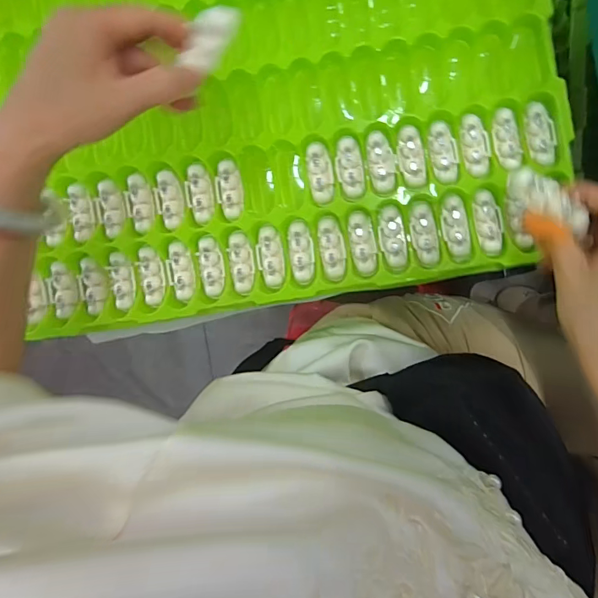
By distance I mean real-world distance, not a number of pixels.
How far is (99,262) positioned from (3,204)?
200 millimetres

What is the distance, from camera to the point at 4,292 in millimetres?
303

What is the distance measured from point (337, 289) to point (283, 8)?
0.29m

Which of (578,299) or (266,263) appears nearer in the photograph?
(578,299)

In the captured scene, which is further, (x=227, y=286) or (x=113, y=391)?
(x=113, y=391)

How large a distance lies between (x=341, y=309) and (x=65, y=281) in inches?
11.37

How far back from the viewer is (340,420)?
266 millimetres

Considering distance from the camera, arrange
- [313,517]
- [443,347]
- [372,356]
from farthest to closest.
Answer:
[443,347], [372,356], [313,517]

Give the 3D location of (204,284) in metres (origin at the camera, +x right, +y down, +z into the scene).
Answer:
(-0.094, -0.018, 0.453)

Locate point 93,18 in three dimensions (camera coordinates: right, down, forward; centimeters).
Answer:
(-11.4, -15.7, 23.4)

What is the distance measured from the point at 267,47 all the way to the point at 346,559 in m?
0.43

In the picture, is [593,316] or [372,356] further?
[372,356]

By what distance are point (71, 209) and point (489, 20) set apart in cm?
45.6

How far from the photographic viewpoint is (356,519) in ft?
0.65

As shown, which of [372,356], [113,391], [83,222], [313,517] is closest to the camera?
[313,517]

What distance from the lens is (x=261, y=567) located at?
17.3 centimetres

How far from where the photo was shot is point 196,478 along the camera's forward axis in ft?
0.61

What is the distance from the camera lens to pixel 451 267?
0.40 meters

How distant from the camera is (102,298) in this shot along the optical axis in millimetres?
473

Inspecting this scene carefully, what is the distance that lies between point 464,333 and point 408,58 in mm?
284

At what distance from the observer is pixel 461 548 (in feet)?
0.70

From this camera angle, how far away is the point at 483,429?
308 millimetres

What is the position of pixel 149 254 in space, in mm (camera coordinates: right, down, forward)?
(-150, -50, 461)
